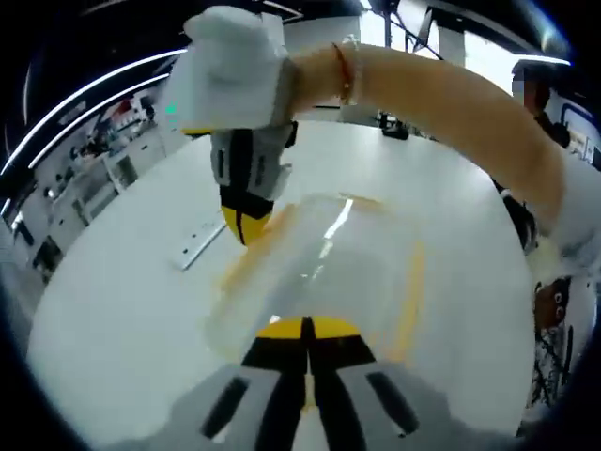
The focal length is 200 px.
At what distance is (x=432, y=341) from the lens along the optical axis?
0.156 metres

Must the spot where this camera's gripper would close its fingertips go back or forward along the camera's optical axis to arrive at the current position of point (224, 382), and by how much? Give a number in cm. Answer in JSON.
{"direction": "back", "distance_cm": 7.9}

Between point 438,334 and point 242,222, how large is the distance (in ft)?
0.804

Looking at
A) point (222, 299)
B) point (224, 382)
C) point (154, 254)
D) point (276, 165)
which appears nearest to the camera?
point (224, 382)

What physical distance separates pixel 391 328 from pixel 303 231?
0.592ft

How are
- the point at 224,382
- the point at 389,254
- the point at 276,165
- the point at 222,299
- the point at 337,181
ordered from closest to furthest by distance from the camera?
the point at 224,382, the point at 276,165, the point at 222,299, the point at 389,254, the point at 337,181

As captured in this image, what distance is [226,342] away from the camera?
17.9 centimetres

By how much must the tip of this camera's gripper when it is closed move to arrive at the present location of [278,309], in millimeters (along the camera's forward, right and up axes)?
(84, -28, -44)

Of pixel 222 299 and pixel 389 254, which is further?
pixel 389 254

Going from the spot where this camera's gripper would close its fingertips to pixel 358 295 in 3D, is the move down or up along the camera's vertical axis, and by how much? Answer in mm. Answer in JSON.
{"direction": "down", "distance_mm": 30}

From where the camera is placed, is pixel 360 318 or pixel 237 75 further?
pixel 360 318

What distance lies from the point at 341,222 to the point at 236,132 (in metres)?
0.206

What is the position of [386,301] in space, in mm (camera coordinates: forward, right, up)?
(203, 93, -87)

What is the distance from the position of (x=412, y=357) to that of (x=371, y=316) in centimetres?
7.0

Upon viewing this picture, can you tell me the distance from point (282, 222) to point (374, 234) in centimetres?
14.3

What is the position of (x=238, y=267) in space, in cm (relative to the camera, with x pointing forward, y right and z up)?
(25.5, -9.0, -5.6)

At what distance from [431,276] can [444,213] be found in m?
0.150

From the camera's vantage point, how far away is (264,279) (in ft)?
0.784

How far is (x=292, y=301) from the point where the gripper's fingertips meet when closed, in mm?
98

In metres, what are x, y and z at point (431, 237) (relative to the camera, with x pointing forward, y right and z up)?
(0.262, 0.195, -0.018)

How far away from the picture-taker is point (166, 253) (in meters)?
0.281

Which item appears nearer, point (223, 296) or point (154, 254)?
point (223, 296)

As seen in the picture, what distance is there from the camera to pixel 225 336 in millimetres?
185

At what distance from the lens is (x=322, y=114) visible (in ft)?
12.605

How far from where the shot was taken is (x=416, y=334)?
0.167 metres

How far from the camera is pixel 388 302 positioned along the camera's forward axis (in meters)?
0.201

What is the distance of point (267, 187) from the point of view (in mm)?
157
